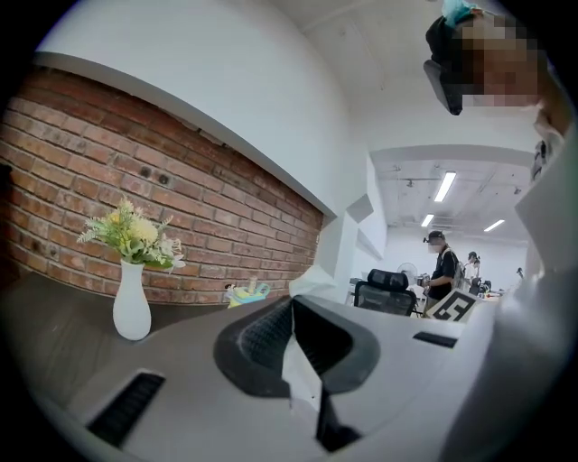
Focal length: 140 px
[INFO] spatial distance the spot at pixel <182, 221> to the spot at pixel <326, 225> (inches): 39
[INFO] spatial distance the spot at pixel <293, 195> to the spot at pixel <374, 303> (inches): 43
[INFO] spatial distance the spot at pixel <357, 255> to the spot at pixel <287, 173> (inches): 83
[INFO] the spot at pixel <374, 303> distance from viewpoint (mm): 950
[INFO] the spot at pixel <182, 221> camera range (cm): 42
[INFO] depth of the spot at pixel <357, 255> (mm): 2216
